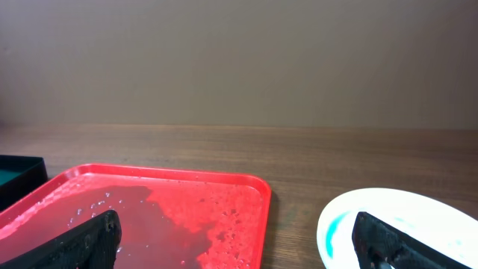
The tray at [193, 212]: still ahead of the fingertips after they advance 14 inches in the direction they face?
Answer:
Nope.
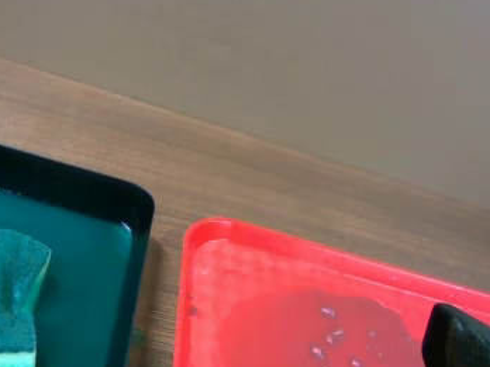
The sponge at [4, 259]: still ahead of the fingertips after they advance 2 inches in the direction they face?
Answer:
Yep.
